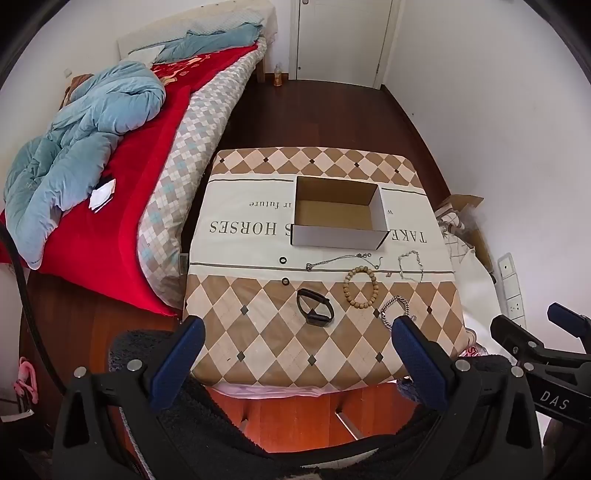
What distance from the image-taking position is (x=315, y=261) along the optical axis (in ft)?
1.424

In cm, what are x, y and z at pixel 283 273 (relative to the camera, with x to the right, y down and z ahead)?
(-2.5, 4.2, 42.1)

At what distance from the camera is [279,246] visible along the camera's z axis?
1.464 feet

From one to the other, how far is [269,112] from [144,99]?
1133 millimetres

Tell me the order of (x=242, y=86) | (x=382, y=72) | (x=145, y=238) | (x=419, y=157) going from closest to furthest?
(x=145, y=238) < (x=242, y=86) < (x=419, y=157) < (x=382, y=72)

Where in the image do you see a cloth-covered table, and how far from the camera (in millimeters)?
[259, 343], 361 millimeters

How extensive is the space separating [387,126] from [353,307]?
1.600 metres

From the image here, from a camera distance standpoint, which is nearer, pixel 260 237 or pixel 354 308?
pixel 354 308

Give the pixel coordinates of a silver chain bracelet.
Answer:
(395, 308)

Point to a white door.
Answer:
[344, 37]

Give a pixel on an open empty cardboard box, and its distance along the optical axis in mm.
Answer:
(338, 212), 488 mm

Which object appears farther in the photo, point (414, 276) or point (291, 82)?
point (291, 82)

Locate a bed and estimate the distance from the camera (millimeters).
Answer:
[138, 178], 458 millimeters

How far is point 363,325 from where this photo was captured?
38.2 centimetres

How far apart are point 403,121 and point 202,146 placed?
5.438ft

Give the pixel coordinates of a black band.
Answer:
(315, 312)

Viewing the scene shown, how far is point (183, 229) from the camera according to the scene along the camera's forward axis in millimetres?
543

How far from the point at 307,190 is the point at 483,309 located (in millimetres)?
782

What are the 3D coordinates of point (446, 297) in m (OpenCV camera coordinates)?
(0.323, 0.101, 0.407)

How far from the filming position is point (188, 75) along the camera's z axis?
861 mm

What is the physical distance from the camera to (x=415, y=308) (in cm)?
39.7

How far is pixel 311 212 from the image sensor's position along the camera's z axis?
0.486 metres

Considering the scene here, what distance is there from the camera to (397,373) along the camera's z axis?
345 mm
